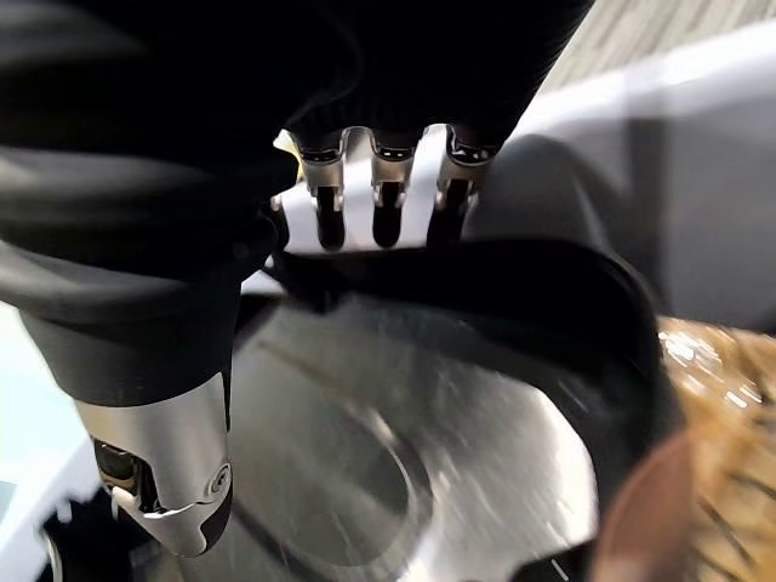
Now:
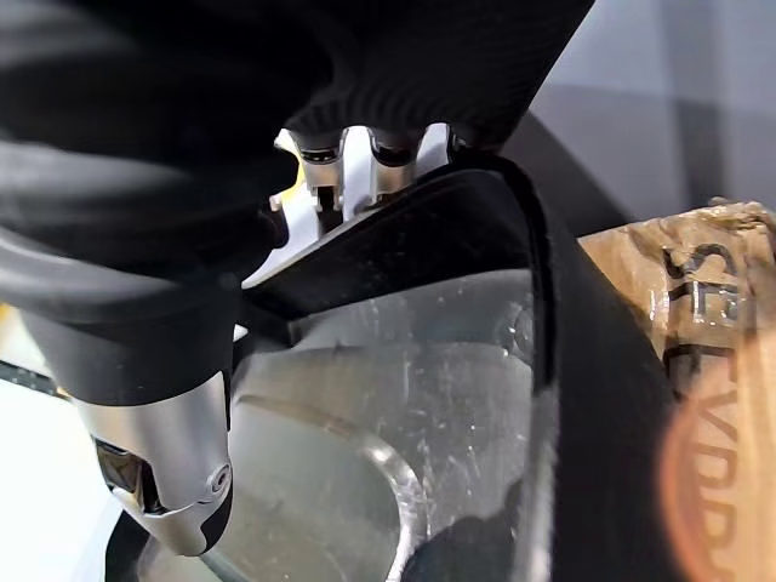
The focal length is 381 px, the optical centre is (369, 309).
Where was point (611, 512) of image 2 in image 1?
on the gripper
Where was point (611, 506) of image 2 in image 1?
on the gripper
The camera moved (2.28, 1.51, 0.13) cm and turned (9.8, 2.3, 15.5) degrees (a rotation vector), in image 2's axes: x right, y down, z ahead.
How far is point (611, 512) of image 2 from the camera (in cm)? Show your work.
Same point in image 1: it moves with the camera, so can't triangulate
Depth ≈ 5.7 cm
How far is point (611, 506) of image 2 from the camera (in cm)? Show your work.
Same point in image 1: it moves with the camera, so can't triangulate
Depth ≈ 5.8 cm
